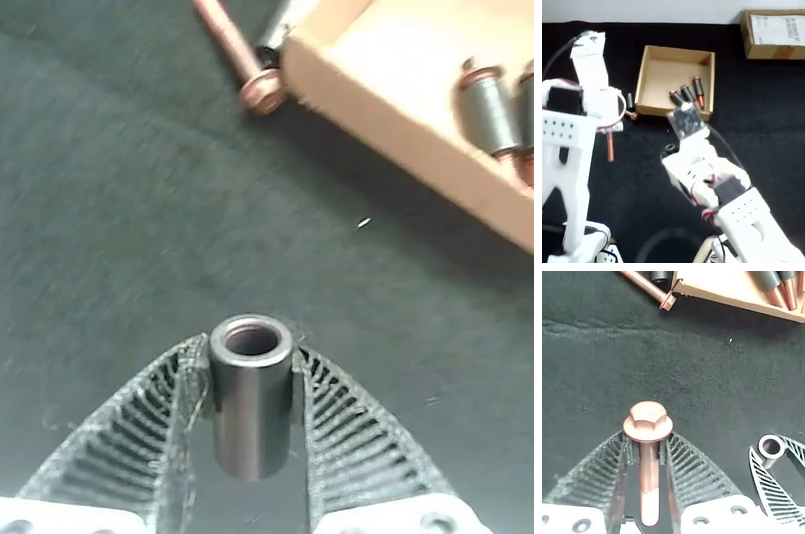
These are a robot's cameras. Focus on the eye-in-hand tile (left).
<question>narrower than 2 inches, the sleeve located at (252, 410)? (yes/no)</question>
<answer>yes</answer>
